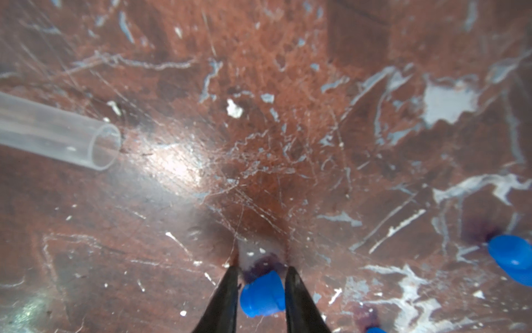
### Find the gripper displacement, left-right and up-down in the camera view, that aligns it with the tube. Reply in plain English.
Move the gripper 7.6 centimeters to the left and 6.8 centimeters up.

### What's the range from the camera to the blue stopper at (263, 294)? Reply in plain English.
Approximately 9.0 centimeters.

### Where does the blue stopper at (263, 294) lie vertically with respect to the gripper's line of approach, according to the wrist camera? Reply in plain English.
Offset is 0.3 centimeters down.

